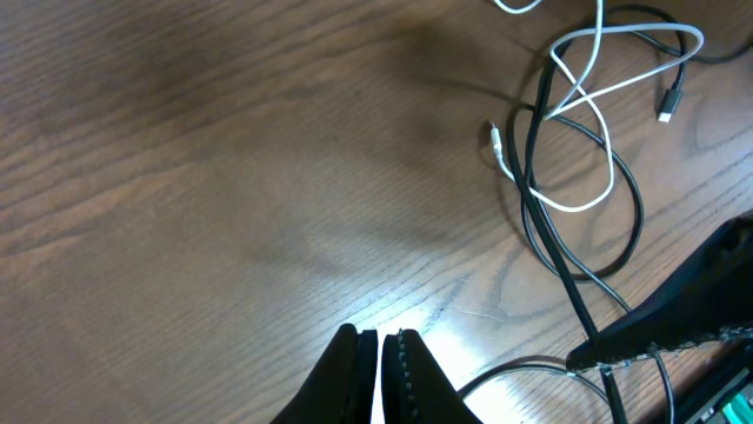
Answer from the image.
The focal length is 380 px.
Only counting the approach direction, the small plug at (673, 94) is forward of the fingertip plane by 11 inches.
To center the small plug at (673, 94) on the tool axis, the gripper moves 10 inches right and 1 inch up.
